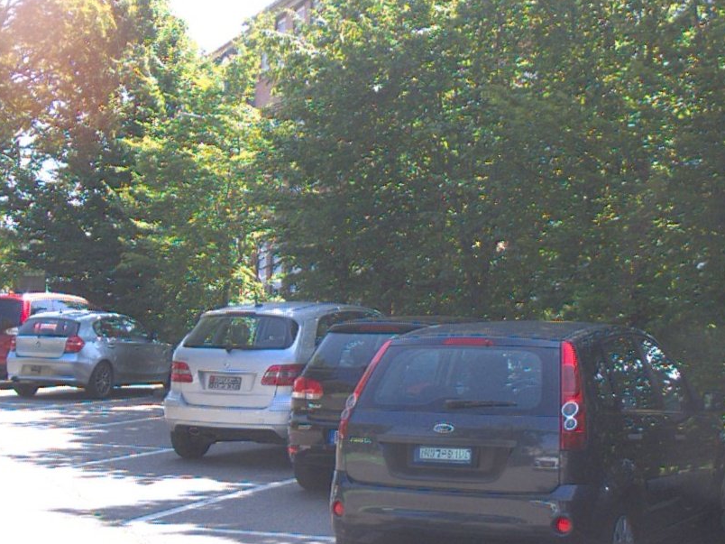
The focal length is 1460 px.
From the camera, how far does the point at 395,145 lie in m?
20.2

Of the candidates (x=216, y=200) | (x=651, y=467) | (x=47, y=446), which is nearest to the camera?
(x=651, y=467)

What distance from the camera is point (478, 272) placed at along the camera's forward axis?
17.8 meters

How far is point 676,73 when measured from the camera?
44.2ft

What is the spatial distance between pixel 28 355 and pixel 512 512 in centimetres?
1824

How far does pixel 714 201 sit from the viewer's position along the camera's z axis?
11.3 meters

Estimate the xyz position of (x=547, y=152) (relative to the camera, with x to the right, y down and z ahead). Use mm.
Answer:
(1880, -1162, 14969)

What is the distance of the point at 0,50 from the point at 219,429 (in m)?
25.5

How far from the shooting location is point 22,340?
24594 mm

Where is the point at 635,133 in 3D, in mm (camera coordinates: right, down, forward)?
(2281, -1108, 12401)

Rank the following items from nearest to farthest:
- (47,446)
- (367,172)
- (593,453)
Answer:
1. (593,453)
2. (47,446)
3. (367,172)

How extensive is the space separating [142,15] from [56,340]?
545 inches

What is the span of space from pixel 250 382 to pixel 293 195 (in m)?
7.86

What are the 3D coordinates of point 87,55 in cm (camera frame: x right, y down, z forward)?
(-664, -497, 3497)

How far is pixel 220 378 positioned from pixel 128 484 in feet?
6.18

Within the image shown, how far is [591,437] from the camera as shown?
7.60 m

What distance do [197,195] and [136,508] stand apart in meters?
14.8

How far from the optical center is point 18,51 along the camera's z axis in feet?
127

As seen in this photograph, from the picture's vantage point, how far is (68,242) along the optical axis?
34.7 metres

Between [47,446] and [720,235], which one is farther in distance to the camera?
[47,446]

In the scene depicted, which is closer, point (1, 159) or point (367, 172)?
point (367, 172)

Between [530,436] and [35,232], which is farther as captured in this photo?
[35,232]

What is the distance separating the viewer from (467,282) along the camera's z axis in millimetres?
17966
